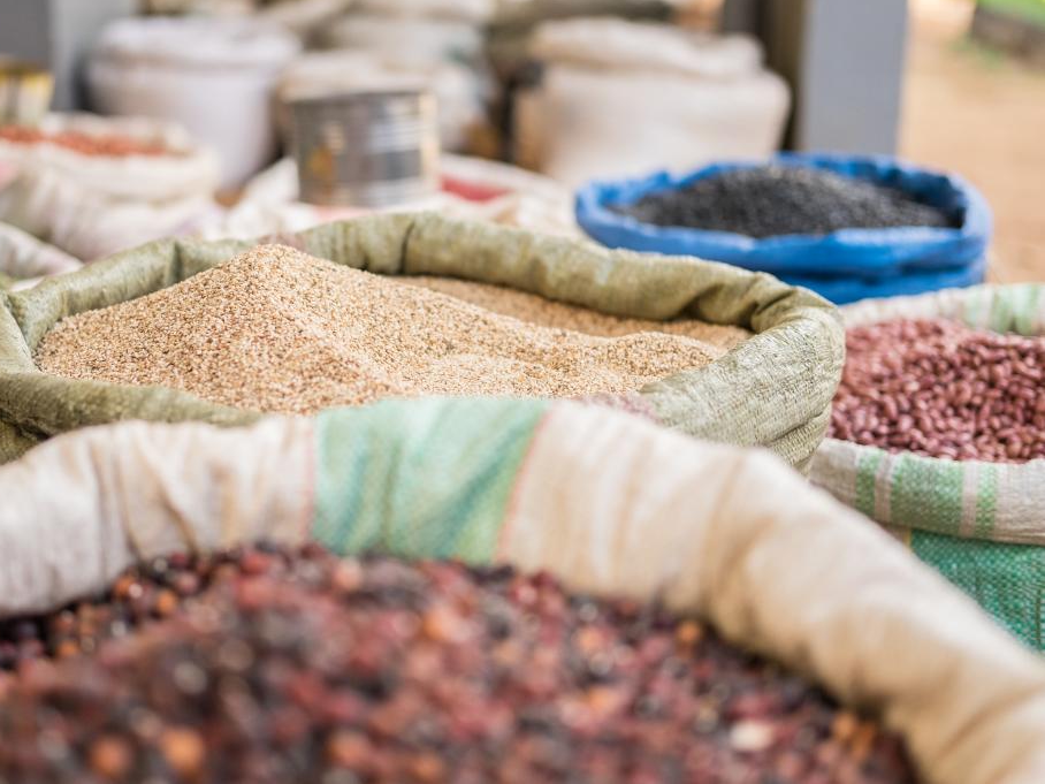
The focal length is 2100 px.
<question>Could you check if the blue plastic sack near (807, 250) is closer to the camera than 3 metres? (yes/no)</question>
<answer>Yes.</answer>
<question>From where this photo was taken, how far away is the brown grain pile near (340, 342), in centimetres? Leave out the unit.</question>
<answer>144.5</answer>
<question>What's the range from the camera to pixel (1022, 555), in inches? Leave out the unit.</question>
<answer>60.8</answer>
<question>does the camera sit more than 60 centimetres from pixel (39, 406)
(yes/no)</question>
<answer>Yes.</answer>
